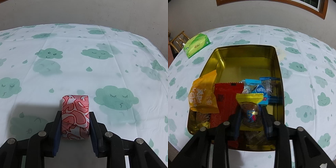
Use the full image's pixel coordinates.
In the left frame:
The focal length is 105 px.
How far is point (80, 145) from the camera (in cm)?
10.7
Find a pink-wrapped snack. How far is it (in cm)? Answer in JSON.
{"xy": [74, 115], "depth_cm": 10.5}
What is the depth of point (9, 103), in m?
0.136
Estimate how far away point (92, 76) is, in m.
0.178
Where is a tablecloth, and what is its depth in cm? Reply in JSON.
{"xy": [59, 74], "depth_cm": 17.9}
